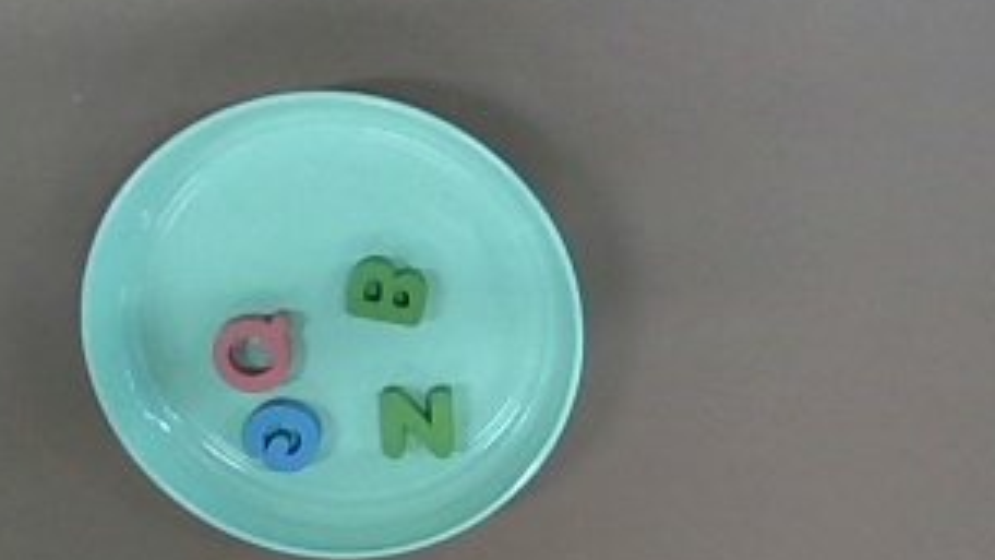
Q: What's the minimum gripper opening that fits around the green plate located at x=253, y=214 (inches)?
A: The green plate located at x=253, y=214 measures 7.7 inches across.
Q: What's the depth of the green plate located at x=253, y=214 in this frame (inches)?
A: Seen from the camera, the green plate located at x=253, y=214 lies at a depth of 20.0 inches.
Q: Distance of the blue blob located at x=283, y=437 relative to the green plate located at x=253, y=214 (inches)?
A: In the real scene, the green plate located at x=253, y=214 and the blue blob located at x=283, y=437 are separated by 3.8 inches, point to point.
